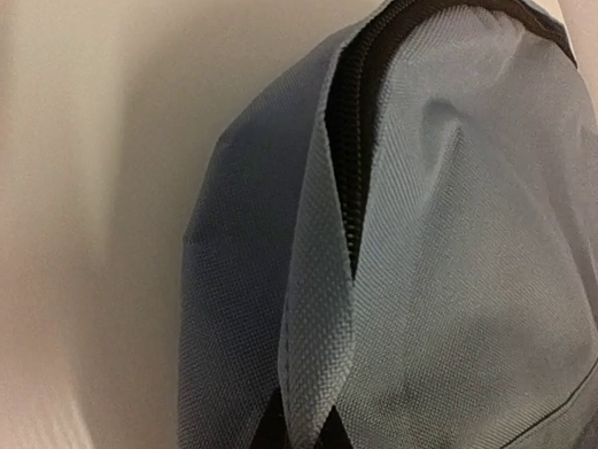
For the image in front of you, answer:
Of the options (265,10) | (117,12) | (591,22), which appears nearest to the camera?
(117,12)

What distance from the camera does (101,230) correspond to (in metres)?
0.134

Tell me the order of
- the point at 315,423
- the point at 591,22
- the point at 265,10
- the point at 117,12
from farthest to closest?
1. the point at 591,22
2. the point at 265,10
3. the point at 117,12
4. the point at 315,423

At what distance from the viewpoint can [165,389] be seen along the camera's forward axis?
5.66 inches

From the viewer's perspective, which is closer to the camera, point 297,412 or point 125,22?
point 297,412

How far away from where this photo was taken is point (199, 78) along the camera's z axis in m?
0.156

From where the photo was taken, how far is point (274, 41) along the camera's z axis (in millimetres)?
178

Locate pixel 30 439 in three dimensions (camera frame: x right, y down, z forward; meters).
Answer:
(-0.103, 0.084, 0.111)

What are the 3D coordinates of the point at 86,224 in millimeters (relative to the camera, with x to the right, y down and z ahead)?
(-79, 1, 131)

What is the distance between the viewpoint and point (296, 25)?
186mm

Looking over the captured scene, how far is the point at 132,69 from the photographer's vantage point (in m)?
0.140

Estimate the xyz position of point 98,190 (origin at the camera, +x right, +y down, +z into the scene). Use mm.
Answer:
(-75, -12, 133)

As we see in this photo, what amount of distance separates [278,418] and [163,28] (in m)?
0.154

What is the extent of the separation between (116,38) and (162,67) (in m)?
0.024

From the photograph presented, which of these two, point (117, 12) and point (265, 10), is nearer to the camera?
point (117, 12)

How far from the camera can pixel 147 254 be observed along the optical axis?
14.3 cm

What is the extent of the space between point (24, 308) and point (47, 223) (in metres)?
0.033

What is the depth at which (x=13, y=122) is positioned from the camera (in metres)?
0.114

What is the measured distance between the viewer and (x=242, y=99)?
16.8 cm

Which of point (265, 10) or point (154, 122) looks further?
point (265, 10)

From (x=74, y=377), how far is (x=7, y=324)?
3.2 centimetres

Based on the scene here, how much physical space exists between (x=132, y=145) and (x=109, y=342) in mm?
77

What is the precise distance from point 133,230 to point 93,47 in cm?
7.6
